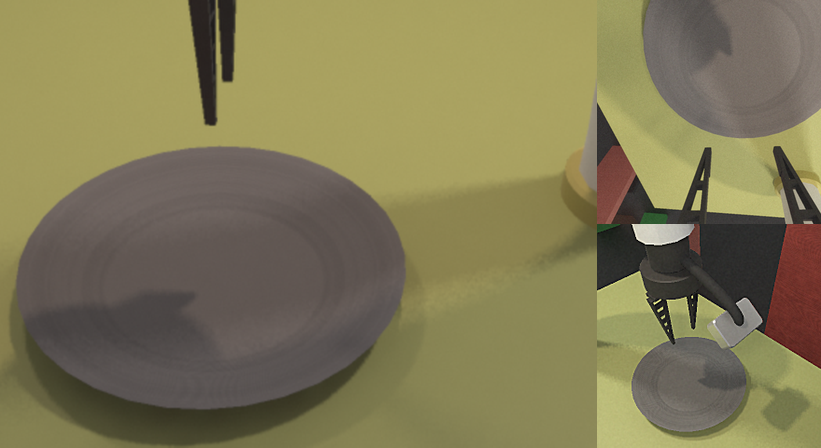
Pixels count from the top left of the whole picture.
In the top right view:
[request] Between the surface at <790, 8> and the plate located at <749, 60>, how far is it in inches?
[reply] roughly 2.6 inches
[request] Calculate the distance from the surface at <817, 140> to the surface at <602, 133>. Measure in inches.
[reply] roughly 67.4 inches
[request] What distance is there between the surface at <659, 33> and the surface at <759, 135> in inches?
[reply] roughly 7.4 inches
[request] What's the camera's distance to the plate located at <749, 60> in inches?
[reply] roughly 8.4 inches
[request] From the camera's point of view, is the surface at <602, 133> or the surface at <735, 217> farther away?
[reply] the surface at <735, 217>
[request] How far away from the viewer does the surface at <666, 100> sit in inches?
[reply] roughly 9.8 inches
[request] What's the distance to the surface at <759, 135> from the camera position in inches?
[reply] roughly 10.4 inches
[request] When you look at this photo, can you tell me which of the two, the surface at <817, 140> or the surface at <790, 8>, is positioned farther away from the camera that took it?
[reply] the surface at <817, 140>
